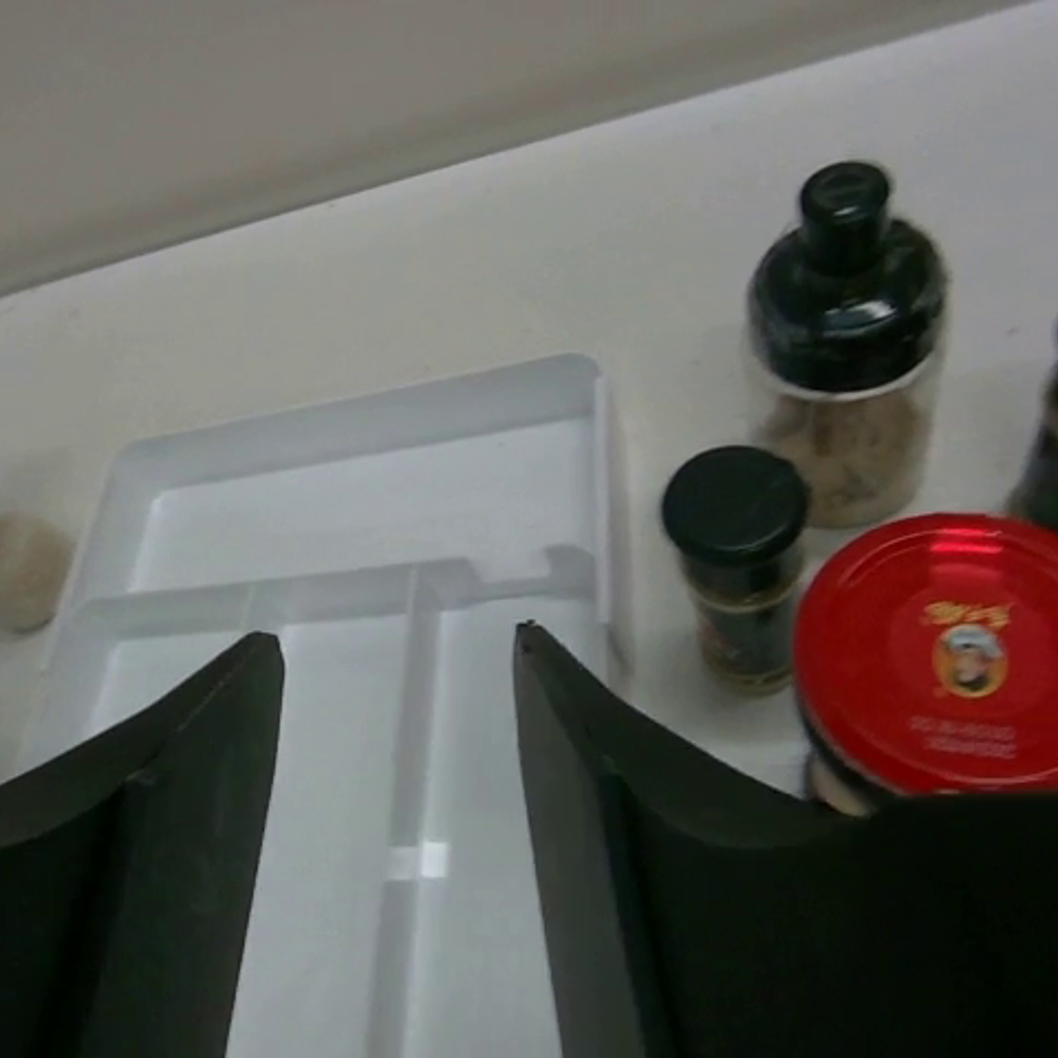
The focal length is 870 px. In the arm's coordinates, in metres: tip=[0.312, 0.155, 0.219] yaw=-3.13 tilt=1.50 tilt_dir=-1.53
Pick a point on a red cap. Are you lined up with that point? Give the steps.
Red cap: pixel (962, 653)
Where the gripper would land if lowered vertically: (629, 900)
Gap right in the image: about 0.097 m
Gap up in the image: about 0.011 m
Image right, in the arm's axes = (cos(yaw), sin(yaw)) = (cos(-3.13), sin(-3.13)) = (-1.000, -0.012)
Image up, in the arm's axes = (-sin(yaw), cos(yaw)) = (0.012, -1.000)
Move = gap right * image right + gap up * image up = 0.097 * (-1.000, -0.012) + 0.011 * (0.012, -1.000) = (-0.097, -0.012) m
Goal = tip + move = (0.312, 0.155) + (-0.097, -0.012) = (0.215, 0.143) m
Length of the move = sqrt((-0.097)^2 + (-0.012)^2) = 0.098 m
Lined up (within 0.02 m)? 0.098 >= 0.02, so no
